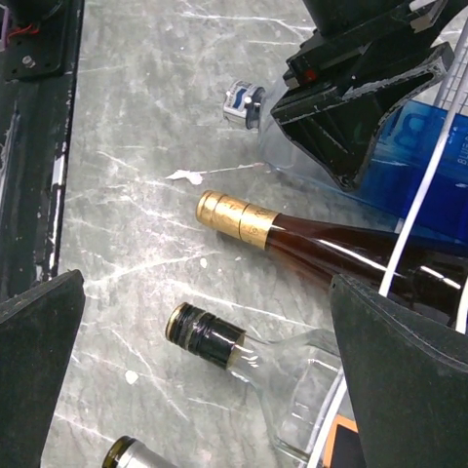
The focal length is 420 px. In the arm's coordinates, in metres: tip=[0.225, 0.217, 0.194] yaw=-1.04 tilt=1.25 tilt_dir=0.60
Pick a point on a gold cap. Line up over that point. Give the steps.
Gold cap: pixel (242, 219)
Going straight down, the gripper lands at: (252, 336)
Offset right in the image ≈ -0.006 m
Offset up in the image ≈ 0.085 m
Image right, in the arm's axes = (cos(yaw), sin(yaw)) = (cos(-1.04), sin(-1.04)) = (0.506, -0.862)
Image up, in the arm's axes = (-sin(yaw), cos(yaw)) = (0.862, 0.506)
Move = offset right * image right + offset up * image up = -0.006 * (0.506, -0.862) + 0.085 * (0.862, 0.506) = (0.070, 0.048) m
Target = tip + move = (0.225, 0.217) + (0.070, 0.048) = (0.295, 0.265) m
Length of the move = sqrt(0.070^2 + 0.048^2) = 0.085 m
Already lined up (within 0.02 m)? 0.085 >= 0.02, so no
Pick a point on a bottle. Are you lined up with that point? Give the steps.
Bottle: pixel (291, 368)
Going straight down, the gripper lands at: (252, 336)
Offset right in the image ≈ 0.025 m
Offset up in the image ≈ -0.021 m
Image right, in the arm's axes = (cos(yaw), sin(yaw)) = (cos(-1.04), sin(-1.04)) = (0.506, -0.862)
Image up, in the arm's axes = (-sin(yaw), cos(yaw)) = (0.862, 0.506)
Move = offset right * image right + offset up * image up = 0.025 * (0.506, -0.862) + (-0.021) * (0.862, 0.506) = (-0.005, -0.032) m
Target = tip + move = (0.225, 0.217) + (-0.005, -0.032) = (0.220, 0.185) m
Length of the move = sqrt((-0.005)^2 + (-0.032)^2) = 0.032 m
Lined up (within 0.02 m)? 0.032 >= 0.02, so no
